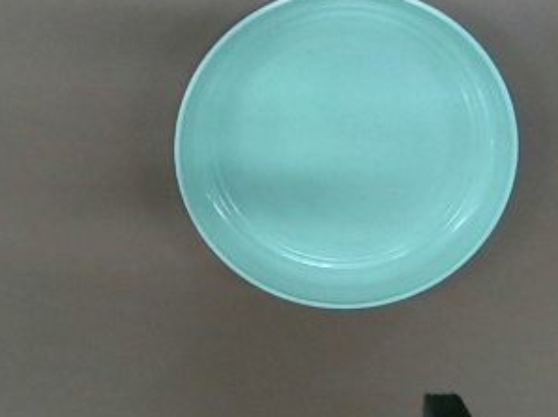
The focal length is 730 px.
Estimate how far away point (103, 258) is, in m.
0.48
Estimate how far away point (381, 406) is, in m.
0.50
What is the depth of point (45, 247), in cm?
47.9
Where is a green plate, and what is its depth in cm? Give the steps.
Pixel: (349, 126)
Endpoints: (176, 147), (517, 147)
Apparent size = 517 - 176 = 341 px
Actual size ≈ 19.6 cm
Depth = focal length · actual size / apparent size = 730 · 19.6 / 341 = 42.0 cm
